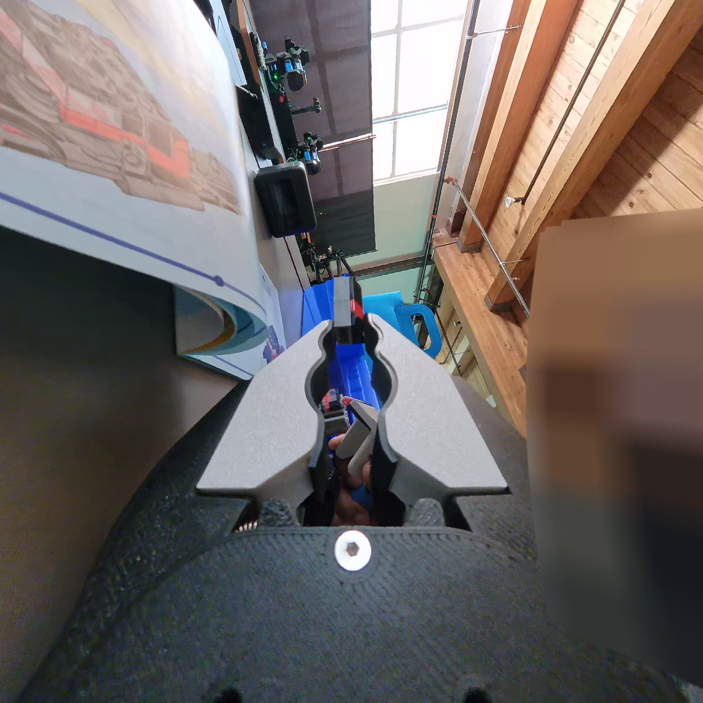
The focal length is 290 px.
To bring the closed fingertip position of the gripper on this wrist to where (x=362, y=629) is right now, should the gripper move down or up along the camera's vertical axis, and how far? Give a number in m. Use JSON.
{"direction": "down", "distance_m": 0.056}

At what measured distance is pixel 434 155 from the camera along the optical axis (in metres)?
4.132

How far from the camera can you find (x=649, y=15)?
1.807 m

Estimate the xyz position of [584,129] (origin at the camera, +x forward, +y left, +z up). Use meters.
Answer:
(2.365, -1.872, 1.784)

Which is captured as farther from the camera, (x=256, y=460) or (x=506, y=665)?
(x=256, y=460)

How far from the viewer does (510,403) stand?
385.4 cm

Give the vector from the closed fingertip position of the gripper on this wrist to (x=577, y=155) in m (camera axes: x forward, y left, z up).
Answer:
(2.313, -1.893, 1.623)

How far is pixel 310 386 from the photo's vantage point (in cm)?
9.3

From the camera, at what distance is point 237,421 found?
0.262ft

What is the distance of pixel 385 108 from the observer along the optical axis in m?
3.516

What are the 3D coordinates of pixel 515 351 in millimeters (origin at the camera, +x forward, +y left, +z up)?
(4159, -2311, 3)

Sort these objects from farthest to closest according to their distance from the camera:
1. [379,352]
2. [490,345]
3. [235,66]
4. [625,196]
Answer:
[490,345] > [625,196] > [235,66] > [379,352]

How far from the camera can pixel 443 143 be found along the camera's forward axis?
3934 millimetres

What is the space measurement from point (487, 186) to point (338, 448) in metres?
4.666

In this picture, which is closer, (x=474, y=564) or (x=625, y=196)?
(x=474, y=564)

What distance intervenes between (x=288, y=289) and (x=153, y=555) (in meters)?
0.396

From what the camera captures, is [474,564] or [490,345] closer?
[474,564]

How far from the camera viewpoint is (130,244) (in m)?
0.062

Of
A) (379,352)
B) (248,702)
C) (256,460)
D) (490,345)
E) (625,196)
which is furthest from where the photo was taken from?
(490,345)

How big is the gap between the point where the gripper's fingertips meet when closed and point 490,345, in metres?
4.527

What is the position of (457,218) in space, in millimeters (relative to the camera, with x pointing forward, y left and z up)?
(4859, -1746, 2193)

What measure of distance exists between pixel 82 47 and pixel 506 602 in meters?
0.137

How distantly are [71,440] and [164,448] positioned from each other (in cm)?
3.2

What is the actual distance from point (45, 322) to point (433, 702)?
0.319 ft

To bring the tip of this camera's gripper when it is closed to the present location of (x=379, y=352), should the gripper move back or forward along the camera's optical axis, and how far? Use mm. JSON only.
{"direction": "back", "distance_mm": 45}

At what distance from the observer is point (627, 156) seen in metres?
2.376

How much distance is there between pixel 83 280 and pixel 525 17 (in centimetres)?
463.9
